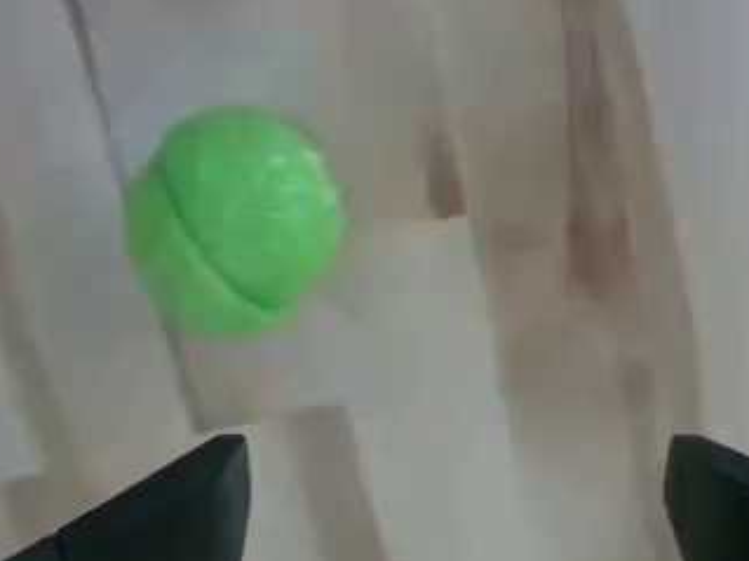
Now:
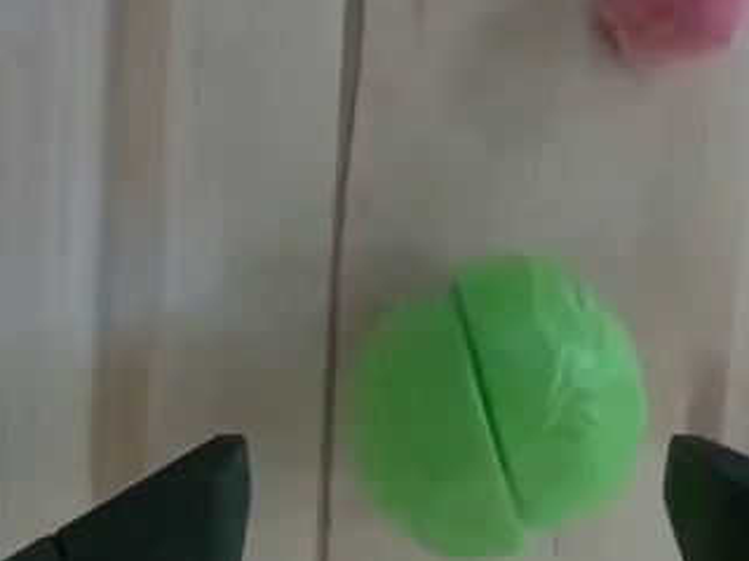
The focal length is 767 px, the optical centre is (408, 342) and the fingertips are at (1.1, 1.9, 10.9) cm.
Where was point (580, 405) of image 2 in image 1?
[264, 215]
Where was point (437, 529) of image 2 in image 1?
[208, 324]
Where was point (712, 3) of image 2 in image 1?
out of view
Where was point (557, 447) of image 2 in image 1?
[263, 249]
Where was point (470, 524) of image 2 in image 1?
[225, 318]
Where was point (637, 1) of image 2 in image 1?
out of view
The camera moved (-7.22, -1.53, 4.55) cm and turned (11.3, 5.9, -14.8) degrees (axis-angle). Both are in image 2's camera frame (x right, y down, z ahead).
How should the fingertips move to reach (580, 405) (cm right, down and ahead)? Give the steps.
In image 1: (264, 215)
Lens distortion: small
With the camera's turn undone = (264, 215) rotated by (-11.3, -5.9, 14.8) degrees = (203, 322)
Shift in x = 203 − 580 = -377 px
Pixels from centre = 203 − 408 = -205 px
Depth = (focal length × move right − pixels from centre × move ahead) / shift = (767 × (-7.22) − (-205) × 4.55) / (-377) = (-5537.74 − (-932.75)) / (-377) = -4604.99 / (-377) = 12.2 cm
Right of the camera = (x − centre x) × depth / focal length = (580 − 408) × 12.2 / 767 = 2.7 cm
Down from the camera = (y − centre y) × depth / focal length = (405 − 342) × 12.2 / 767 = 1.0 cm
From the fingertips = (right, down, depth) − fingertips = (2.7, 1.0, 12.2) − (1.1, 1.9, 10.9) = (1.6, -0.9, 1.3) cm
Between the fingers? no
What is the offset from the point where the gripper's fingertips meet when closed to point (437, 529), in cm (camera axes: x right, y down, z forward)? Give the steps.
In image 1: (208, 324)
Lens distortion: small
With the camera's turn undone = (208, 324) rotated by (-11.3, -5.9, 14.8) degrees = (112, 413)
Shift in x = 112 − 437 = -325 px
Pixels from centre = 112 − 408 = -296 px
Depth = (focal length × move right − pixels from centre × move ahead) / shift = (767 × (-7.22) − (-296) × 4.55) / (-325) = (-5537.74 − (-1346.8)) / (-325) = -4190.94 / (-325) = 12.9 cm
Right of the camera = (x − centre x) × depth / focal length = (437 − 408) × 12.9 / 767 = 0.5 cm
Down from the camera = (y − centre y) × depth / focal length = (529 − 342) × 12.9 / 767 = 3.1 cm
From the fingertips = (right, down, depth) − fingertips = (0.5, 3.1, 12.9) − (1.1, 1.9, 10.9) = (-0.6, 1.2, 2.0) cm
Between the fingers? no
